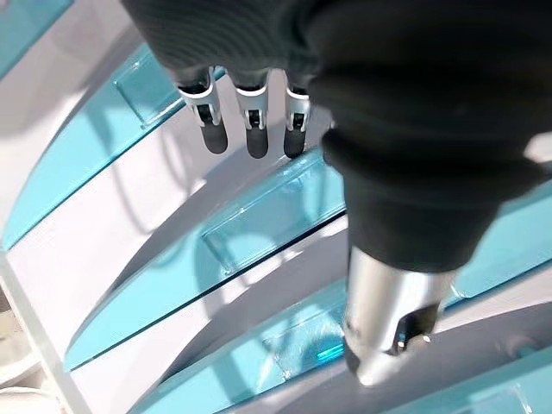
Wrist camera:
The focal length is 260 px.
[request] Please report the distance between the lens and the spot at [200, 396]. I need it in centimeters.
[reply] About 15.9 centimeters.
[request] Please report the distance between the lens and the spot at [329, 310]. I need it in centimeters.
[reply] Somewhere near 13.8 centimeters.
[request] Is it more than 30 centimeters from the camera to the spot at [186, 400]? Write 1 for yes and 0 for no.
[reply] 0
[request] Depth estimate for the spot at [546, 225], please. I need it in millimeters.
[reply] 116 millimeters or so.
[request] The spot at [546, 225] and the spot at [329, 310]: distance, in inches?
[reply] My estimate is 4.0 inches.
